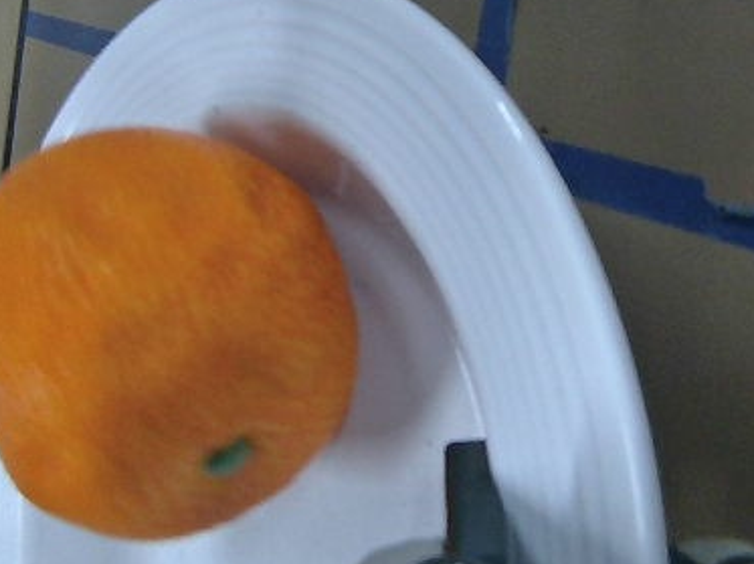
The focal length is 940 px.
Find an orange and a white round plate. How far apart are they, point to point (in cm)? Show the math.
Orange: pixel (158, 326), depth ≈ 15.8 cm
White round plate: pixel (302, 61), depth ≈ 17.2 cm
Gap in the image plane ≈ 5.1 cm
Depth gap = 17.2 - 15.8 = 1.4 cm
Distance = √(gap in the image plane² + depth gap²) = √(5.1² + 1.4²) = 5.3 cm
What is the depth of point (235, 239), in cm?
16.9
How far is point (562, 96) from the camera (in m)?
0.188
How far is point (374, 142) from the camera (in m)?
0.161
